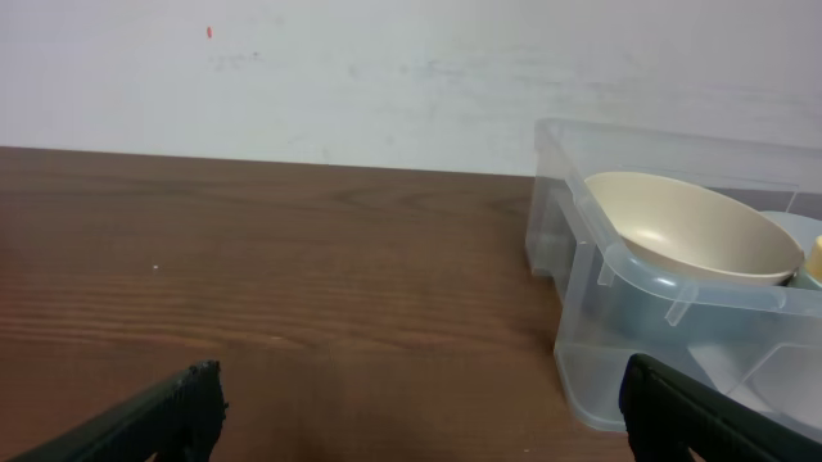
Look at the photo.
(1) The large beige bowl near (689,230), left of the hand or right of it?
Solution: right
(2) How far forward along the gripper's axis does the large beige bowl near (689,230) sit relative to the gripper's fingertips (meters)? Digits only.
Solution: 0.287
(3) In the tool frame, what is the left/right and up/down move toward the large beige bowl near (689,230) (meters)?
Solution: 0.263 to the right, 0.102 down
